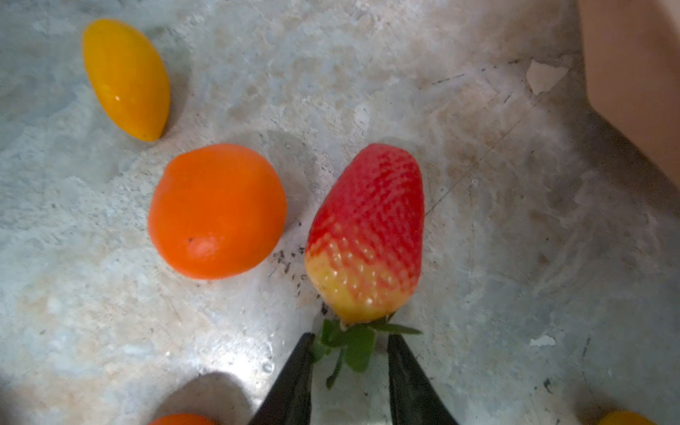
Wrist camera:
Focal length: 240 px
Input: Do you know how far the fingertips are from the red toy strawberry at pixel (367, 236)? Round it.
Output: Estimated at 2 in.
